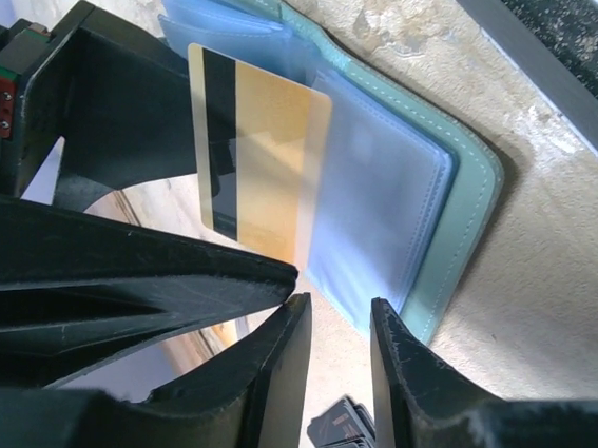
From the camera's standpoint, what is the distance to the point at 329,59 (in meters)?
0.14

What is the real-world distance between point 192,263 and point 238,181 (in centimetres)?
6.8

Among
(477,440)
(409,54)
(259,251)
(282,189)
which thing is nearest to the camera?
(477,440)

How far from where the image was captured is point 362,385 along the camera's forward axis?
0.22 metres

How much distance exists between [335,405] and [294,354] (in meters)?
0.15

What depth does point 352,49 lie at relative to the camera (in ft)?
0.46

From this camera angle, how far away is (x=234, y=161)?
176 millimetres

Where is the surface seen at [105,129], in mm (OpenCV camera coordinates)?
(-71, -35, 181)

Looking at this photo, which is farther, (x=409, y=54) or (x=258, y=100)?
(x=258, y=100)

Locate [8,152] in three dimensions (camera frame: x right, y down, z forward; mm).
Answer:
(-83, -21, 145)

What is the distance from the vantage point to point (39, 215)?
0.11 m

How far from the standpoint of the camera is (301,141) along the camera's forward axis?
15.7 centimetres

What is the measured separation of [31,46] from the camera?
14.6 cm

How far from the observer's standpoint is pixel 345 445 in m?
0.24

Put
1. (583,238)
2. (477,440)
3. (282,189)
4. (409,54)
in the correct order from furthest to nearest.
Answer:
(282,189), (409,54), (583,238), (477,440)

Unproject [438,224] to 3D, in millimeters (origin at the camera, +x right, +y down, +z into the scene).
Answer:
(42, 0, 131)

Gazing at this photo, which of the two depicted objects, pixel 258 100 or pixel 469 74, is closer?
pixel 469 74

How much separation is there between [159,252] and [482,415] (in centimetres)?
9.8

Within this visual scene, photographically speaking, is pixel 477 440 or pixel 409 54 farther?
pixel 409 54

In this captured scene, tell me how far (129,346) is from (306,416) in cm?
19.7

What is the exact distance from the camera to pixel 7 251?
0.10 metres

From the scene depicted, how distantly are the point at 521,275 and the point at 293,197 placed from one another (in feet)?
0.29

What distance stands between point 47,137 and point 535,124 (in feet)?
0.51
